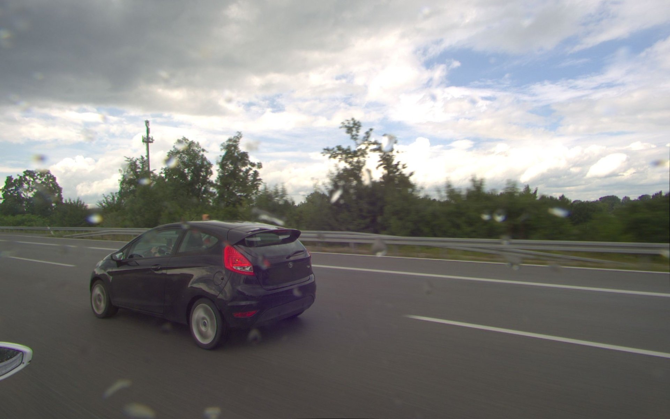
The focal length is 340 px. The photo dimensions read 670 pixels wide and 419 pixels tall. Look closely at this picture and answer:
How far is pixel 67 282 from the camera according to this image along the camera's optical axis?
798cm

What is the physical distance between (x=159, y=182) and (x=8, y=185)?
58.4 meters

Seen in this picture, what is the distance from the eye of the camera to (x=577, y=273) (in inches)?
367

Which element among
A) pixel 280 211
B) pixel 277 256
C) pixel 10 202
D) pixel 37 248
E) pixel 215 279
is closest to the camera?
pixel 277 256

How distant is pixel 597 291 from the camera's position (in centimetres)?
708

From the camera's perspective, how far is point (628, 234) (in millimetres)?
15530

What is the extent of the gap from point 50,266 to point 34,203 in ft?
257

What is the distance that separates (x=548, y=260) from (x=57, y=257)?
19.6 meters

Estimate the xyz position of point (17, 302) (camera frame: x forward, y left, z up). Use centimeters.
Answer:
(614, 571, -149)

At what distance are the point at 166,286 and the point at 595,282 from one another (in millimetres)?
9062

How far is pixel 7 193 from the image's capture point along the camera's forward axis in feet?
218

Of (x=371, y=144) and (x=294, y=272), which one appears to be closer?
(x=294, y=272)

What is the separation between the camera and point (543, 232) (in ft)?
58.4

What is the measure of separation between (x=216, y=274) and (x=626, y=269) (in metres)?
12.5

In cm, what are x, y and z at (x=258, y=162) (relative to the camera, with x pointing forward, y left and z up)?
(4391, 987, 654)

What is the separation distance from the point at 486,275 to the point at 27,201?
89.1 meters

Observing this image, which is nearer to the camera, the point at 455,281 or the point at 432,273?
the point at 455,281

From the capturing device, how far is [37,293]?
22.7 feet

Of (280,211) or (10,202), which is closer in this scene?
(280,211)

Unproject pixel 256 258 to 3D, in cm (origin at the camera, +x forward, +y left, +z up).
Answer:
(366, 85, -44)

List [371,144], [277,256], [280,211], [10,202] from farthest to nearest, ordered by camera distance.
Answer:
[10,202]
[371,144]
[280,211]
[277,256]

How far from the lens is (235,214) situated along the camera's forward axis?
2900 cm

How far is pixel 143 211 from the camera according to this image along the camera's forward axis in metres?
34.1
